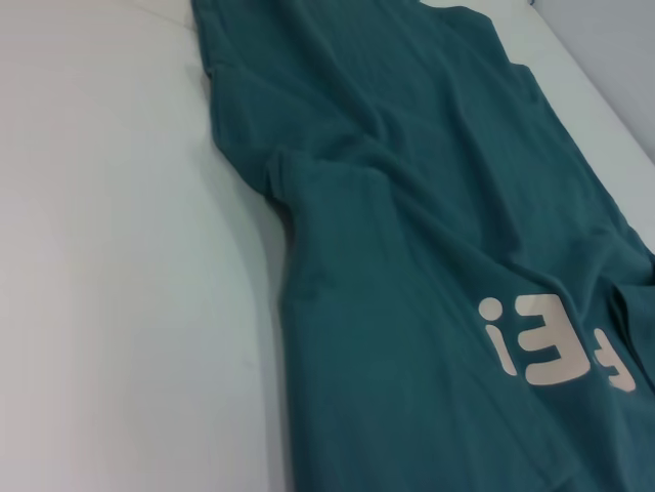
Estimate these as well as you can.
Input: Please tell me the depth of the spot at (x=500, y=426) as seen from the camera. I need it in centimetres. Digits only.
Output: 30.7
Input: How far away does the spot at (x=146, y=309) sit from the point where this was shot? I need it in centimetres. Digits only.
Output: 23.5
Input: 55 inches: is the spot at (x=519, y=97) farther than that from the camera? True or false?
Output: False.
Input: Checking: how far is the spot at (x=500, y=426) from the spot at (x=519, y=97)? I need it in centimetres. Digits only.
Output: 45.5
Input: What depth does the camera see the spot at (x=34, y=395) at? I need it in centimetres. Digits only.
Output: 19.2
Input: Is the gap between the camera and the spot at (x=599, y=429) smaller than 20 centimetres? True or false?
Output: False.
